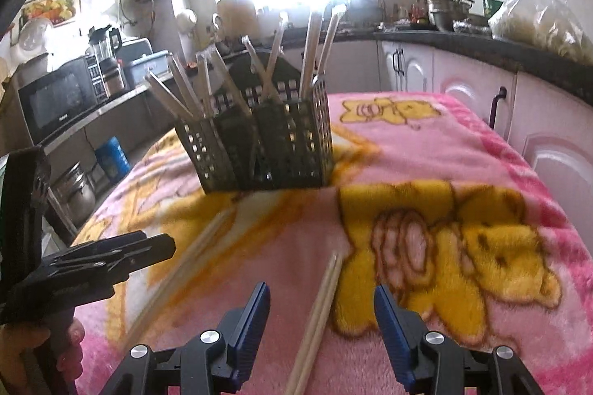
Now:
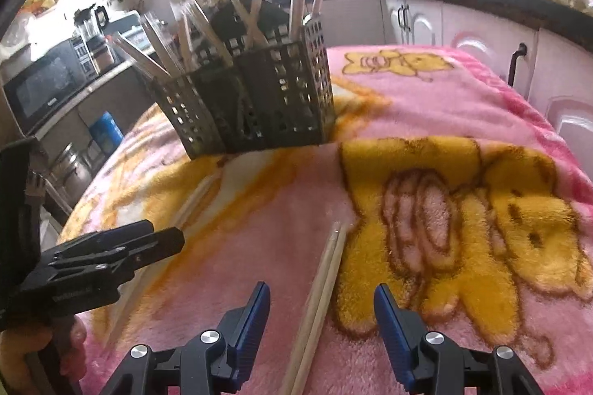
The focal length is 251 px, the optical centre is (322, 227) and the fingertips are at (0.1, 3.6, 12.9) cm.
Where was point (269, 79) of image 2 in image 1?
[281, 130]
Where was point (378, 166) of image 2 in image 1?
[369, 207]
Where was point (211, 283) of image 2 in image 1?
[228, 299]
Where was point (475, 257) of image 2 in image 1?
[447, 277]
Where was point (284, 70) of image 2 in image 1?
[294, 124]
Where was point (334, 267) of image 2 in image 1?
[333, 285]
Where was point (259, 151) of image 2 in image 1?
[268, 191]
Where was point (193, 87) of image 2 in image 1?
[215, 130]
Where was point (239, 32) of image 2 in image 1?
[254, 82]
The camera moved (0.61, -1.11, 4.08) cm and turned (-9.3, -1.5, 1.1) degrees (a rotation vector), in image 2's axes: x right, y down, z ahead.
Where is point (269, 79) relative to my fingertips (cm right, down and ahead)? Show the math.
Match in image 1: (281, 130)
Lens distortion: too large to triangulate
Depth by eye ≈ 17.8 cm
Right of the camera ≈ -4.4 cm
Down from the camera ≈ -12.3 cm
From the fingertips = (right, down, depth) - fingertips = (-4.4, -12.3, 17.8) - (0.1, 3.6, 12.9) = (-4.5, -15.9, 4.9) cm
Between the fingers? no
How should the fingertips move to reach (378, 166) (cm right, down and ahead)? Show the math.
Match in image 1: (369, 207)
Lens distortion: small
Corrected for the turn = (369, 207) rotated by (9.3, 1.5, -1.1) degrees = (376, 164)
Parallax in x = 376 - 378 = -2 px, too small to triangulate
Depth by eye ≈ 18.8 cm
Right of the camera ≈ 4.3 cm
Down from the camera ≈ -4.7 cm
From the fingertips = (right, down, depth) - fingertips = (4.3, -4.7, 18.8) - (0.1, 3.6, 12.9) = (4.2, -8.3, 5.9) cm
Between the fingers? no
